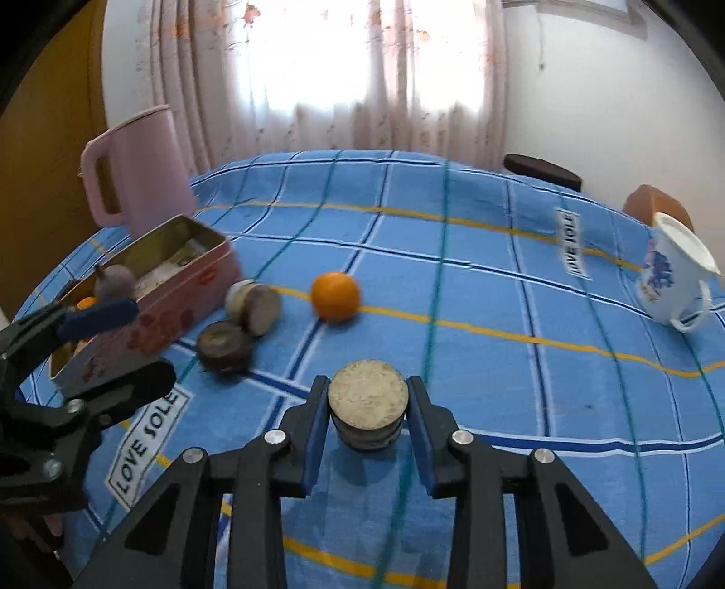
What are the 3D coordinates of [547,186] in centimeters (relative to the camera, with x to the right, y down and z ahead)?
(23.0, -15.8, 27.1)

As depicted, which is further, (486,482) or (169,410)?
(169,410)

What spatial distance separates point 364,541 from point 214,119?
1.167 meters

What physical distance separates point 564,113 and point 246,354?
8.363ft

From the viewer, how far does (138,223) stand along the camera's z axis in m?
0.328

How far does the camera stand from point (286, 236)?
29.2cm

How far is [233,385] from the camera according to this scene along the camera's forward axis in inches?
6.15

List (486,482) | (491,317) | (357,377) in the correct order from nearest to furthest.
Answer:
(486,482) < (357,377) < (491,317)

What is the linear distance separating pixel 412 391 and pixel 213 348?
12.1cm

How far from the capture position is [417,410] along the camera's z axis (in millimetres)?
95

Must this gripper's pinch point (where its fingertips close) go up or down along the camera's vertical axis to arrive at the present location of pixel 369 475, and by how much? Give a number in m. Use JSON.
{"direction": "down", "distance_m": 0.042}

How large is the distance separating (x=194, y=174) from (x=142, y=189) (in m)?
0.620

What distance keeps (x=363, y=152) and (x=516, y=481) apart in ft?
1.320

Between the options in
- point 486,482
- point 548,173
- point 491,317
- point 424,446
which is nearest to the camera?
point 486,482

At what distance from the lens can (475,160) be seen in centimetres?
173.6

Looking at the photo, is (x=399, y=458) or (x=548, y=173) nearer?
(x=399, y=458)

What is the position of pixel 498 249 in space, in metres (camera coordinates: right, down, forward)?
(0.135, -0.063, 0.255)

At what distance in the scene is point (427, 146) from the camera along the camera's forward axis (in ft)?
4.685

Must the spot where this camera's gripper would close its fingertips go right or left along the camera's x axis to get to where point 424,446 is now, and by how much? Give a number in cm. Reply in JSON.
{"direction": "right", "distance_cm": 1.7}

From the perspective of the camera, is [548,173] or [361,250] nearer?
[361,250]

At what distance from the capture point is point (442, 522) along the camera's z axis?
96 millimetres

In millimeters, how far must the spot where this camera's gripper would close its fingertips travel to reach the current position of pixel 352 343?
54

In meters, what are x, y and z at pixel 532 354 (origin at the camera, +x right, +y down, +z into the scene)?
(0.112, 0.028, 0.162)

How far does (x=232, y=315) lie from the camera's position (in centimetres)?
17.1

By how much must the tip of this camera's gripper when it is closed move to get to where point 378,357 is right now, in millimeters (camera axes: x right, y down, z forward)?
(7, -8, 41)

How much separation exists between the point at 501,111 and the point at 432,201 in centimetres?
218.1

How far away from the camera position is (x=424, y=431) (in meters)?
0.083
